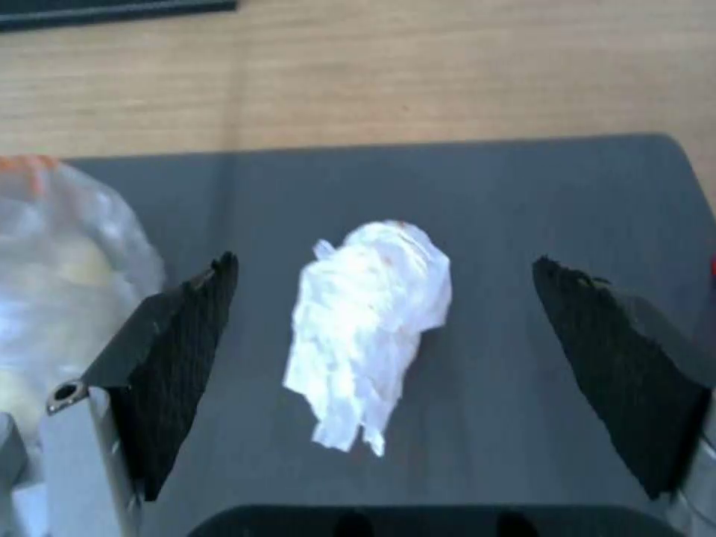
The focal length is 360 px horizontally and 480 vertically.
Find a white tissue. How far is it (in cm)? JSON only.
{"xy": [376, 291], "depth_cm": 16.2}
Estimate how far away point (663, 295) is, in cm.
21.3
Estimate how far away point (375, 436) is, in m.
0.15
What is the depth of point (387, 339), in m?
0.16
